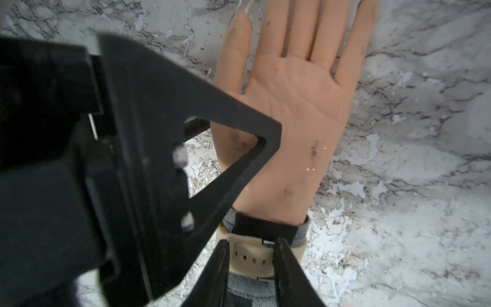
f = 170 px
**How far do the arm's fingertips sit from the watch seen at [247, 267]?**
The watch seen at [247, 267] is 0.9 cm away.

